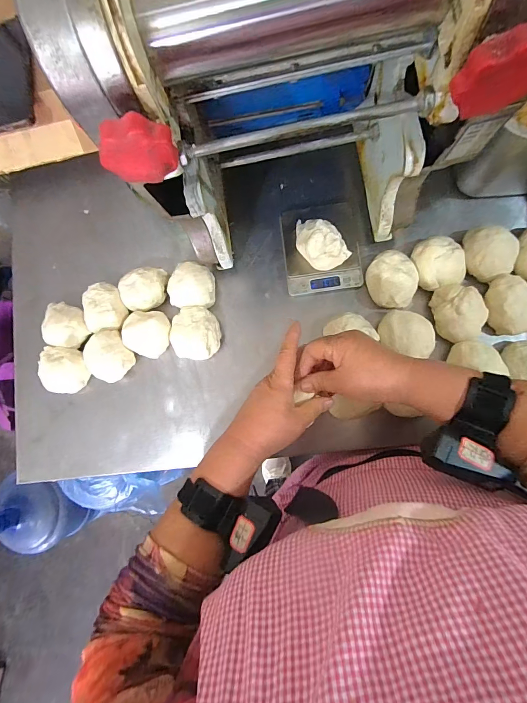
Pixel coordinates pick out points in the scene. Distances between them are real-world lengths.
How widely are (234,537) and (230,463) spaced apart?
65mm

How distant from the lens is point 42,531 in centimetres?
97.3

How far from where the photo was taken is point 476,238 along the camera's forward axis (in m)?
0.453

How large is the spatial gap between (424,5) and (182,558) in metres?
0.457

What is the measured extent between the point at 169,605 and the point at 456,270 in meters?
0.491

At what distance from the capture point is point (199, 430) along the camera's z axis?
49.4 centimetres

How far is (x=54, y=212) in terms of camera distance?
569mm

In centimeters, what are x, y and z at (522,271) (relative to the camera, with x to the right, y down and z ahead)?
(33.7, -10.4, 45.5)

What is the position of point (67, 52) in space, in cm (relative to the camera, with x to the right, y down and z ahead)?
(-10.3, -15.8, 18.4)

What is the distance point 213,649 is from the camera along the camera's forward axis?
8.28 inches

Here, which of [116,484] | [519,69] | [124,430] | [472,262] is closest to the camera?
[519,69]

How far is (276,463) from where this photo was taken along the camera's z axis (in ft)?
3.990

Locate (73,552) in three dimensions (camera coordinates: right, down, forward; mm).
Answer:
(-728, 770, 1336)

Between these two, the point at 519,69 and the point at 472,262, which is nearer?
the point at 519,69

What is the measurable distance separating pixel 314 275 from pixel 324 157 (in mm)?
194

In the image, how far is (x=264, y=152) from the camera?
406 mm

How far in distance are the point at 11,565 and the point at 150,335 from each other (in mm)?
1460

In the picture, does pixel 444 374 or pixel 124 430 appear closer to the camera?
pixel 444 374

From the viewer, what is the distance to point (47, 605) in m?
1.322

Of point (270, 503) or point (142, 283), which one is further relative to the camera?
point (142, 283)

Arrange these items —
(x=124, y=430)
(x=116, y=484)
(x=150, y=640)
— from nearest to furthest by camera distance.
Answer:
(x=150, y=640) → (x=124, y=430) → (x=116, y=484)

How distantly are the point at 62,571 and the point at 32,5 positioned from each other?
1677mm

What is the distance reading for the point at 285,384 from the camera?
1.190ft
